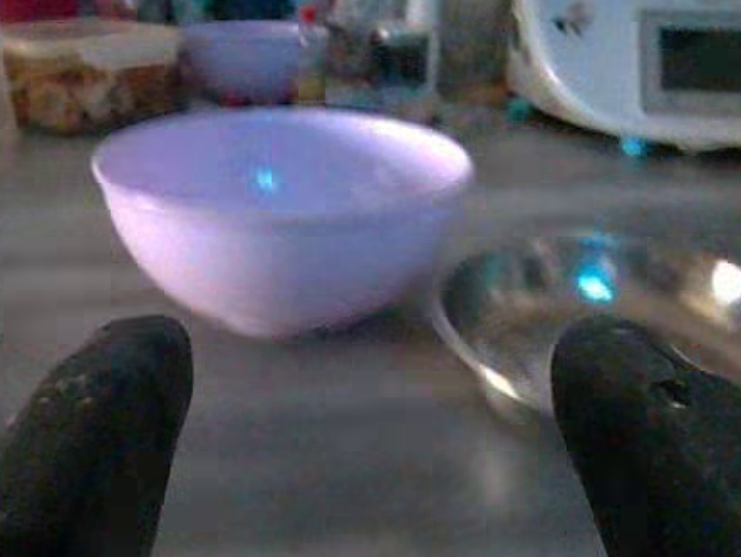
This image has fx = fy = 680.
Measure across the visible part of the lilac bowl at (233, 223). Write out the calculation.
Actual span ≈ 12.4 cm
Endpoints: (114, 223), (448, 223)
Apparent span = 448 - 114 = 334 px
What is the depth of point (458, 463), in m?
0.22
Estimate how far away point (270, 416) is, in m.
0.24
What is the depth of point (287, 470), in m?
0.22
